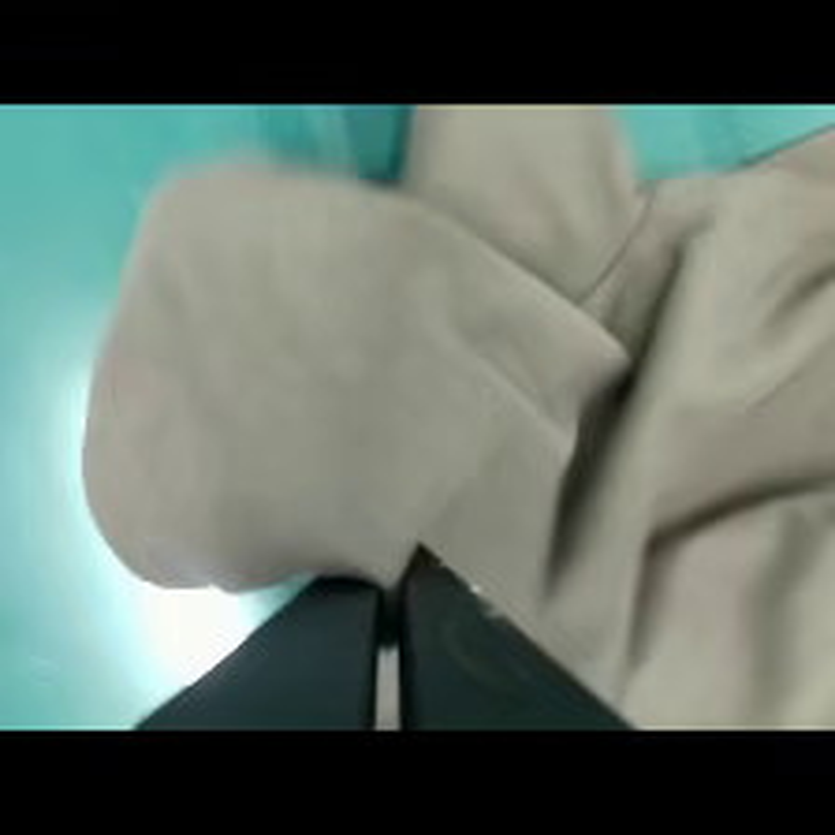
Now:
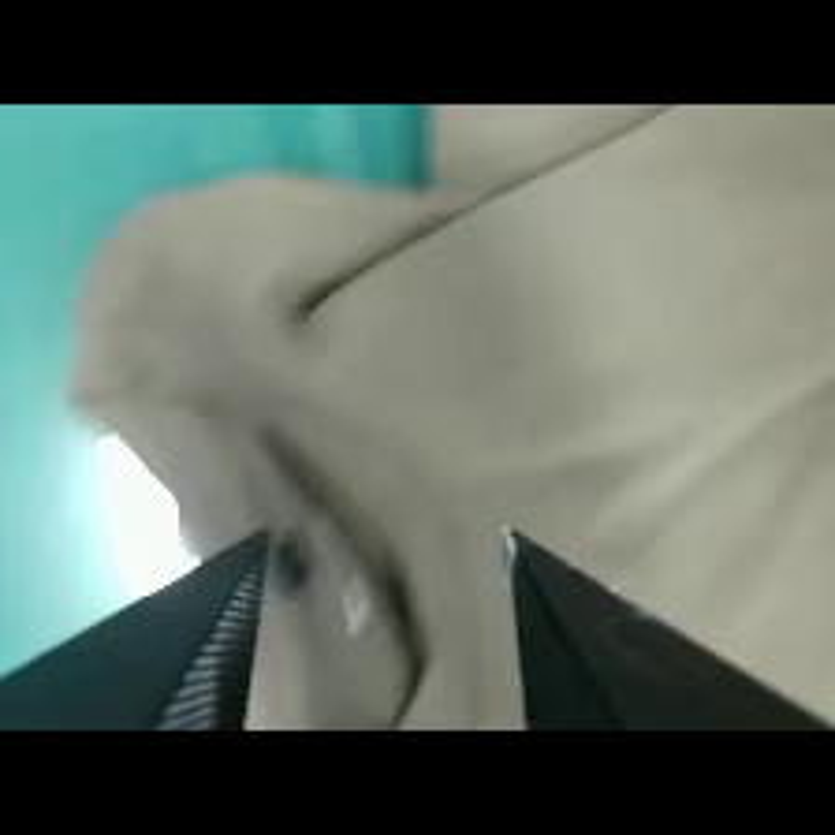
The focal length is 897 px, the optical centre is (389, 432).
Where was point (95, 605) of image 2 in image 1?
[66, 463]
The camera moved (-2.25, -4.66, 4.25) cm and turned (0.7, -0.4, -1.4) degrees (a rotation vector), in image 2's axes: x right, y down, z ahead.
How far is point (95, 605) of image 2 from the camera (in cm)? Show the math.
Same point in image 1: (66, 463)
Lens distortion: small
With the camera's turn undone = (66, 463) rotated by (-0.7, 0.4, 1.4) degrees = (72, 466)
Parallax in y = 466 − 605 = -139 px
Pixels from centre = 466 − 432 = 34 px
Depth = (focal length × move down − pixels from centre × move ahead) / parallax = (897 × (-4.66) − 34 × 4.25) / (-139) = (-4180.02 − 144.5) / (-139) = -4324.52 / (-139) = 31.1 cm
